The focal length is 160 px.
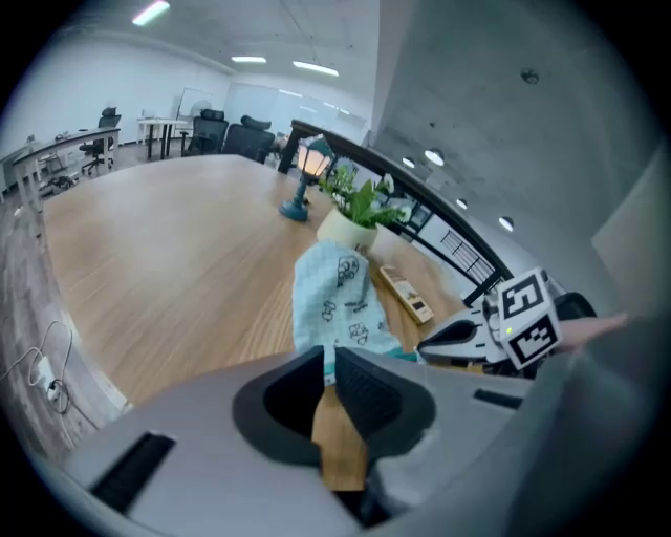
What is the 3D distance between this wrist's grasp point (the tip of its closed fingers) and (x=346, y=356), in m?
0.016

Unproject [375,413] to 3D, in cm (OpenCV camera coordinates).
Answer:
(2.1, 7.4, 6.3)

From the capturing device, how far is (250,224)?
26.6 cm

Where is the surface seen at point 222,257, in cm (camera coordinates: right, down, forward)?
(-15.0, -1.6, 18.7)

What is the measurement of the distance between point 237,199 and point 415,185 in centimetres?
75.3

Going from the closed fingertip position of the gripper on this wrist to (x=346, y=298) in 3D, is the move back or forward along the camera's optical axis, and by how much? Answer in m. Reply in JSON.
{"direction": "forward", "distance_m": 0.092}

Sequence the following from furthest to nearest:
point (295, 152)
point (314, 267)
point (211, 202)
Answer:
point (295, 152), point (211, 202), point (314, 267)

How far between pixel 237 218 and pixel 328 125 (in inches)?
196.93

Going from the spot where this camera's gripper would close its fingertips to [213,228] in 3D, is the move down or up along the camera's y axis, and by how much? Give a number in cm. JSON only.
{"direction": "up", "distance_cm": 12.0}

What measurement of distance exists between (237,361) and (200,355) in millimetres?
33

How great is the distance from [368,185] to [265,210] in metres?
0.228

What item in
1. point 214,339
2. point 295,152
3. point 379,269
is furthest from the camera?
point 295,152

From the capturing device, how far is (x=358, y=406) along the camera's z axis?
0.250 ft

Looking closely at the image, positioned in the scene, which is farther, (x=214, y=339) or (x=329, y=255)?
(x=329, y=255)

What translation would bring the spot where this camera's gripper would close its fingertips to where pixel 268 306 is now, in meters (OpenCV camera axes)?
(-0.083, -0.010, 0.062)

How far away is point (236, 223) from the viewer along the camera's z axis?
0.817ft

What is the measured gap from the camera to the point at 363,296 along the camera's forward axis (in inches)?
8.64

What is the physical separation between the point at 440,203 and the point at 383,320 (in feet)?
2.580

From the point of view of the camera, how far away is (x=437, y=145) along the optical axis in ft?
10.517

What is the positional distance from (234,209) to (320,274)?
23.8 centimetres

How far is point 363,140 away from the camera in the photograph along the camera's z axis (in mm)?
3677

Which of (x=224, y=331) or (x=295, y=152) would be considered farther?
(x=295, y=152)

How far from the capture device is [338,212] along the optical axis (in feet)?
0.937

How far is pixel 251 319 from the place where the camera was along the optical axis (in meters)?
0.151

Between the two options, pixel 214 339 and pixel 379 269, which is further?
pixel 379 269

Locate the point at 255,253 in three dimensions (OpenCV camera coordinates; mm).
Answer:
(-118, -24, 222)

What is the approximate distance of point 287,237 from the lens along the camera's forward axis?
289 mm
